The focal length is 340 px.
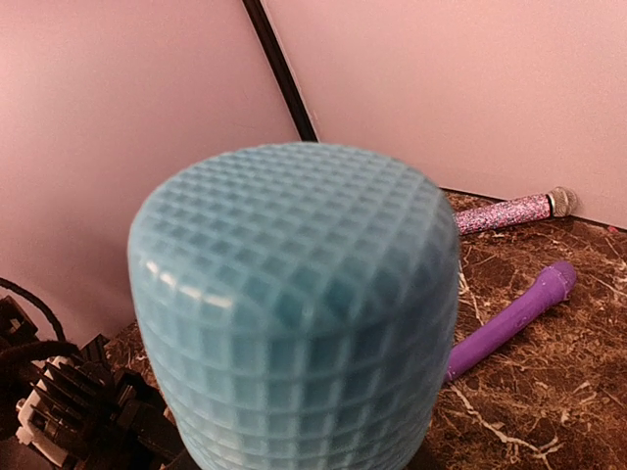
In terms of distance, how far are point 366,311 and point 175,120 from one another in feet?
2.419

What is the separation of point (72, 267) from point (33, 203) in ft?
0.524

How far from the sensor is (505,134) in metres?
0.480

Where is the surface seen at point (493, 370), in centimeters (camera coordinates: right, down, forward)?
(21.3, 15.2, 31.8)

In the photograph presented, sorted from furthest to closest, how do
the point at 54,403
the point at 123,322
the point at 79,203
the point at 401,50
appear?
the point at 123,322 → the point at 79,203 → the point at 401,50 → the point at 54,403

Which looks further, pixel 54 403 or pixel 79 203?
pixel 79 203

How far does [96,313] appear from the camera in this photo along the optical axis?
2.112 feet

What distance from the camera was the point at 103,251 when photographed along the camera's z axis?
24.87 inches

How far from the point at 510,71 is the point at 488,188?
9.13 inches

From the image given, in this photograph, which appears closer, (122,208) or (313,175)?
(313,175)

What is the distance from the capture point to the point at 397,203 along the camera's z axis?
58mm

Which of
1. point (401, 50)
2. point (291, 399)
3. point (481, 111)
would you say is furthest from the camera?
point (401, 50)

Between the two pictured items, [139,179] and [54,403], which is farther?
[139,179]

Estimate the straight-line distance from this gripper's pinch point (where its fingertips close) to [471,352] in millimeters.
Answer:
302

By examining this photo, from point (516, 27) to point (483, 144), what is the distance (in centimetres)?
22.1

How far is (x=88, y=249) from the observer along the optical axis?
1.997ft

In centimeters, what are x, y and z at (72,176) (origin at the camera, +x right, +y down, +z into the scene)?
(-46.4, -11.9, 55.8)

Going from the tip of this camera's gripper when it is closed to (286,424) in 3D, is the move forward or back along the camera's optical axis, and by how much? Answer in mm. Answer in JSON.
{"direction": "back", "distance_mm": 47}

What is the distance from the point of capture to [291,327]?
4.2 cm

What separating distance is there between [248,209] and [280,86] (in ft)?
2.774

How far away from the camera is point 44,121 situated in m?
0.492

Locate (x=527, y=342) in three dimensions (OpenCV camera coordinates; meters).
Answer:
(0.263, 0.125, 0.323)

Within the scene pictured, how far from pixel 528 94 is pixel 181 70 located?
67.5 cm

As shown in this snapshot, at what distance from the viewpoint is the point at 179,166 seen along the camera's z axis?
2.305 ft

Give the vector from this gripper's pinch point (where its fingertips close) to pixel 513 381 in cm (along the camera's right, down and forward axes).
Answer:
(23.0, 10.8, 20.2)

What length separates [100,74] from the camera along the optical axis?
53.9 centimetres

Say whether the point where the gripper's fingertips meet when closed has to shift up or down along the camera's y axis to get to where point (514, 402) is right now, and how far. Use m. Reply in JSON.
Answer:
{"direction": "down", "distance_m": 0.124}
